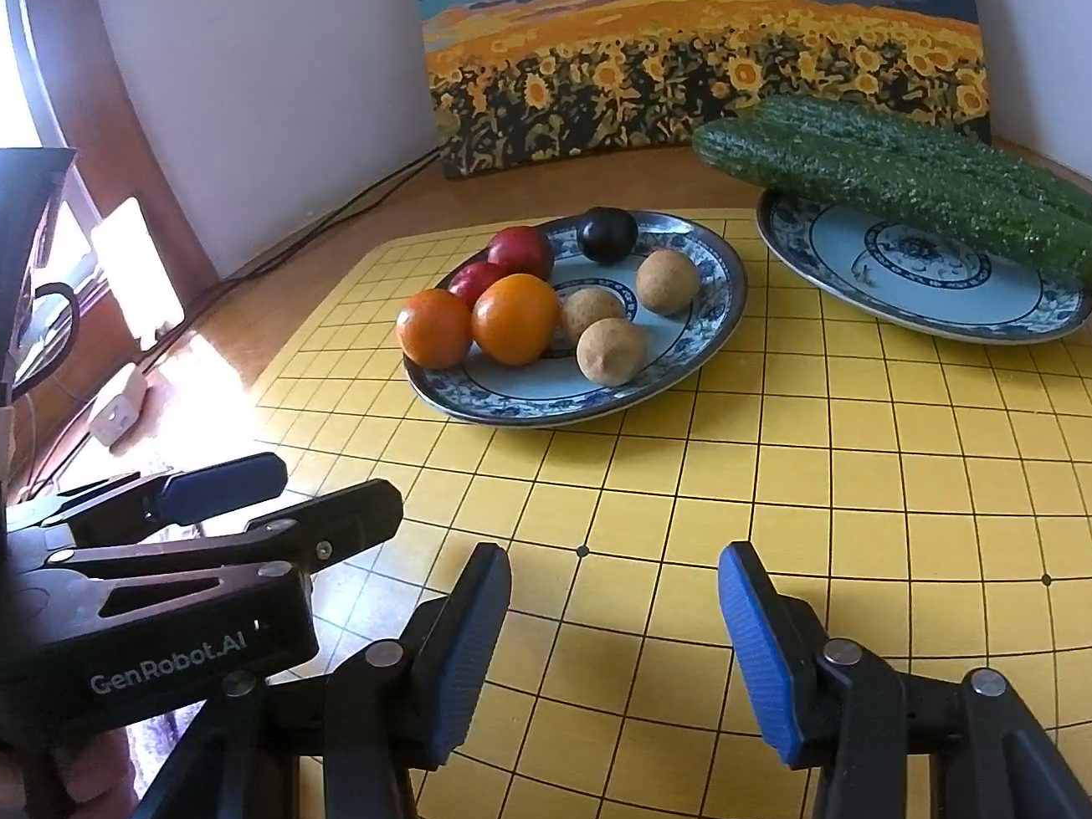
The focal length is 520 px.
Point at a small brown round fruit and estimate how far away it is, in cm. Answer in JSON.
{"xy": [664, 280], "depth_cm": 19.2}
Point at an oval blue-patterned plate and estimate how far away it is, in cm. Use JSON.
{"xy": [543, 393], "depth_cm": 18.9}
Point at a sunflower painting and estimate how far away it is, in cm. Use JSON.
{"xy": [604, 4], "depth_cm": 31.7}
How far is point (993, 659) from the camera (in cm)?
9.7
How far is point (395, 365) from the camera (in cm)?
22.9
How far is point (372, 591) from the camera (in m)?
0.148
